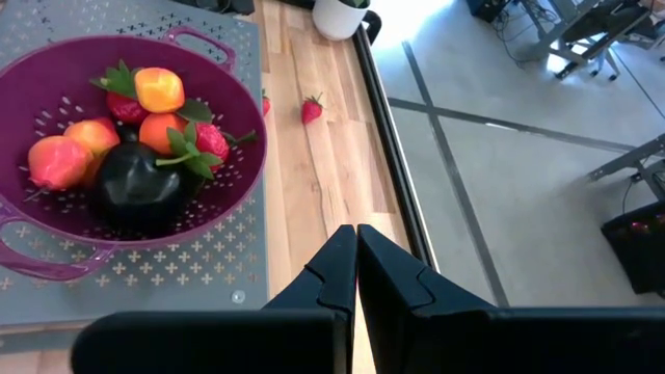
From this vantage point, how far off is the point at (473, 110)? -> The point at (473, 110) lies at roughly 2.459 m from the camera.
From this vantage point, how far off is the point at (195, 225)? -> The point at (195, 225) lies at roughly 0.220 m from the camera.
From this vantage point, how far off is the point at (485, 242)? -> The point at (485, 242) lies at roughly 1.844 m from the camera.
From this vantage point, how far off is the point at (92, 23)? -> The point at (92, 23) lies at roughly 0.306 m from the camera.
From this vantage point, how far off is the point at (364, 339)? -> The point at (364, 339) lies at roughly 0.402 m from the camera.
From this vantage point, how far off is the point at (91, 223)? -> The point at (91, 223) lies at roughly 0.197 m from the camera.
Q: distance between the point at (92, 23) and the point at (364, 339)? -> A string stretched from the point at (92, 23) to the point at (364, 339) would measure 0.430 m.
